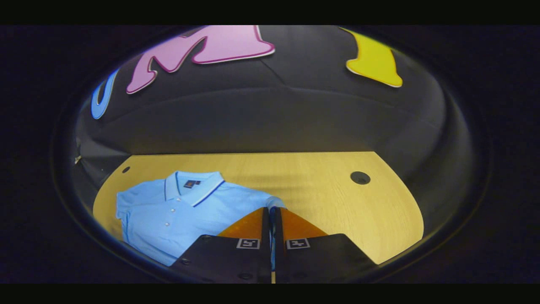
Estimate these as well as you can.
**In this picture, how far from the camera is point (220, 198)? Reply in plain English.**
It's roughly 232 millimeters from the lens.

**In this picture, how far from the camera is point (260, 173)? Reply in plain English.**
It's roughly 315 millimeters from the lens.

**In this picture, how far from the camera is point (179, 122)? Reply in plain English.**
It's roughly 269 millimeters from the lens.

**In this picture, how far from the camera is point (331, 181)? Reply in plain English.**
It's roughly 280 millimeters from the lens.

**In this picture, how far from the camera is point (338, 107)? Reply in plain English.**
It's roughly 247 millimeters from the lens.

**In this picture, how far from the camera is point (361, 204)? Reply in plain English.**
It's roughly 209 millimeters from the lens.

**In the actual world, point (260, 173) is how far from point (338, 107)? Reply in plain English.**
Estimated: 272 millimeters.

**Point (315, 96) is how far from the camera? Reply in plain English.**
Depth: 230 millimeters.

